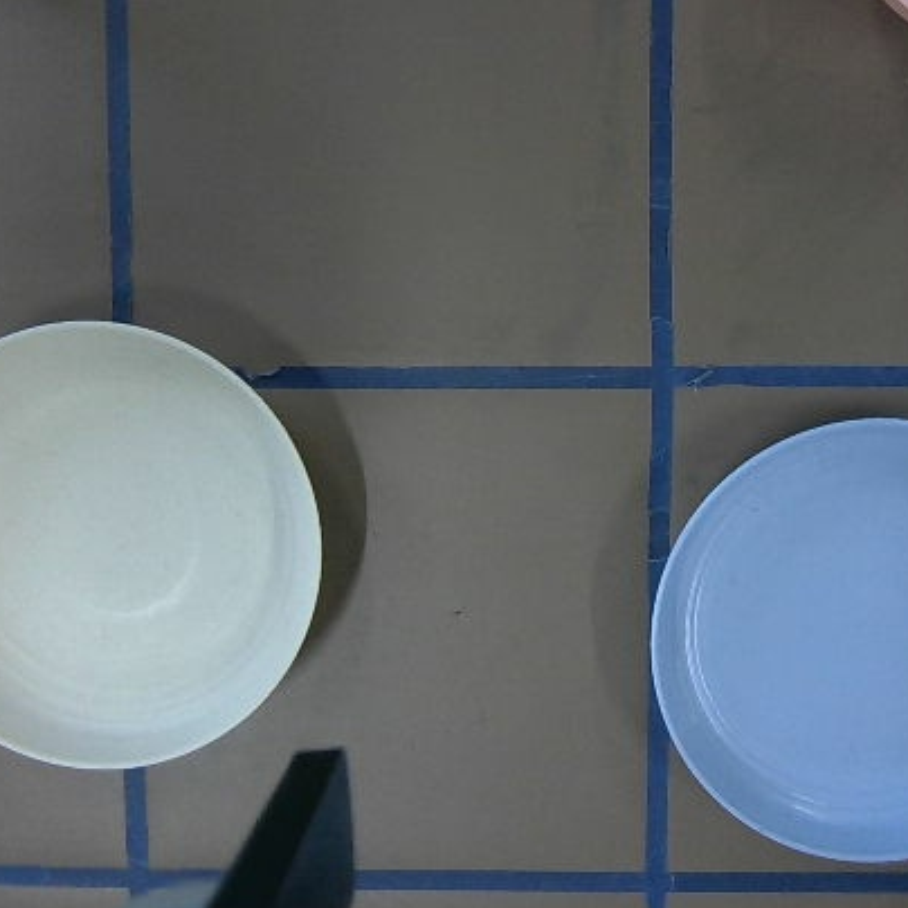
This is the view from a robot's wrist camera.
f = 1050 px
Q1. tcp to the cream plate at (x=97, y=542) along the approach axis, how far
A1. 31.6 centimeters

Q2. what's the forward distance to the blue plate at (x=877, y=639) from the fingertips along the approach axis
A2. 31.8 centimeters

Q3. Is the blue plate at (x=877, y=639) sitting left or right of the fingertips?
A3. right

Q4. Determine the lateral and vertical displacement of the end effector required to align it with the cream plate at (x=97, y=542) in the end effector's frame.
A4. left 23.6 centimeters, down 4.7 centimeters

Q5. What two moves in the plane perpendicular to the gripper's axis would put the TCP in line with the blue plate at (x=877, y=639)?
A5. right 12.3 centimeters, down 9.3 centimeters

